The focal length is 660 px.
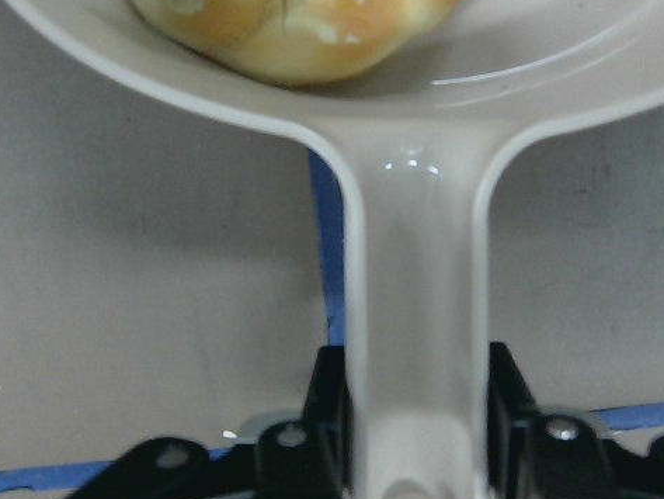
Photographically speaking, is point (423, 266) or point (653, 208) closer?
point (423, 266)

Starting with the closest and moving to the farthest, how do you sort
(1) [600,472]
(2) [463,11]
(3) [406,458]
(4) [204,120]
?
(1) [600,472]
(3) [406,458]
(2) [463,11]
(4) [204,120]

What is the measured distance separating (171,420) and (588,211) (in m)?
0.158

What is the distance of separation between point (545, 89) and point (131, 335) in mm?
150

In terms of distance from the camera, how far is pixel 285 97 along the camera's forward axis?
0.156 m

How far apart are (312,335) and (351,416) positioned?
8.5cm

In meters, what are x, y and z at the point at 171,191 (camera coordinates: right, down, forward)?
(-0.050, -0.018, 0.209)

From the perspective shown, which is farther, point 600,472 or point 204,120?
point 204,120

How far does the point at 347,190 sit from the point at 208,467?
0.062 metres

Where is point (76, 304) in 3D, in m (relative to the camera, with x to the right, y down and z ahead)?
(-0.083, 0.018, 0.218)

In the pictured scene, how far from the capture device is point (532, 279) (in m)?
0.219

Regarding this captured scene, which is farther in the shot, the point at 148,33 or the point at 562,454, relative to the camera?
the point at 148,33

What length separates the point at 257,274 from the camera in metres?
0.216

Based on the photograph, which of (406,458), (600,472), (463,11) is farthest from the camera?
(463,11)

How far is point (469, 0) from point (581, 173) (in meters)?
0.069

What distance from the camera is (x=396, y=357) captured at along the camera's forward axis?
0.141 meters

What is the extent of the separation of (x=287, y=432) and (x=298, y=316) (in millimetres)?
109

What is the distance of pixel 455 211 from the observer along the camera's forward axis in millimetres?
139

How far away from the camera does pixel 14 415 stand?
228mm

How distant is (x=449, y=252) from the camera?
139 mm

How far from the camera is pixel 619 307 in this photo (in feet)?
0.733

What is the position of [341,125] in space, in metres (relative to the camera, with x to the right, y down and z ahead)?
(0.002, -0.027, 0.144)

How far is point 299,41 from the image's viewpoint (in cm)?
15.1
